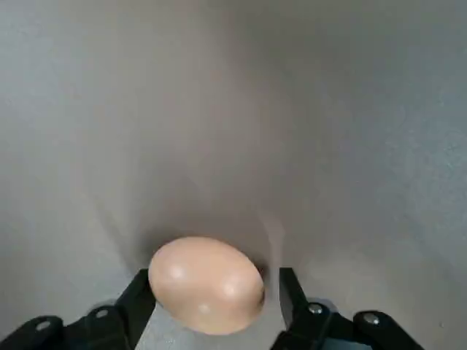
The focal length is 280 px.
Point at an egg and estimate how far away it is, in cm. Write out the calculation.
Position in the image: (203, 280)
Endpoints: (155, 253), (257, 316)
Size in the image = sqrt((257 - 155)**2 + (316 - 253)**2) = 120 px
Physical size ~ 5.8 cm
Depth = focal length * physical size / size in the image = 280 * 5.8 / 120 = 13.5 cm
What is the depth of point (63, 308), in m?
0.161
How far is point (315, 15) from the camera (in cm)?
16.6
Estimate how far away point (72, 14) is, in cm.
16.9
